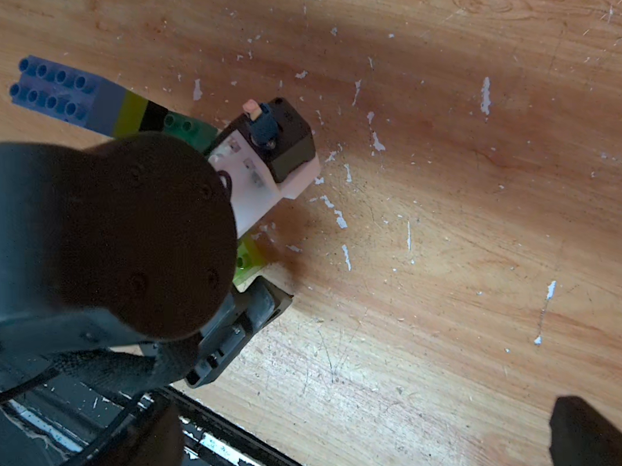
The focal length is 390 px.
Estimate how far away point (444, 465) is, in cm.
27.3
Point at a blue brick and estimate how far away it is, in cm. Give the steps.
Position in the image: (54, 88)
Endpoints: (19, 78), (119, 111)
Size in the image = √((119 − 19)² + (111 − 78)²) = 105 px
True size ≈ 6.5 cm
Distance = focal length × true size / size in the image = 390 × 6.5 / 105 = 24.1 cm
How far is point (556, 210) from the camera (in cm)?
27.9
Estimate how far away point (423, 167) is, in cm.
30.4
